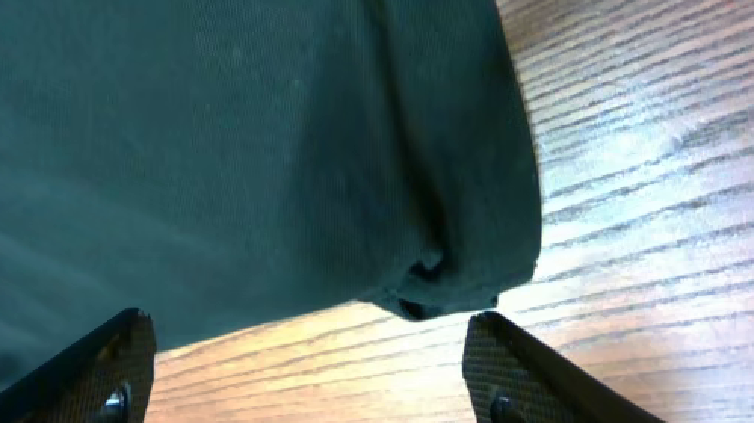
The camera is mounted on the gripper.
Query: Across and up/down, how far is the cloth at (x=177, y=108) from where the TCP is pointing, in mm?
Result: left by 43 millimetres and up by 19 millimetres
Query: remaining fingertip advance to the cloth, in mm?
Result: 80 millimetres
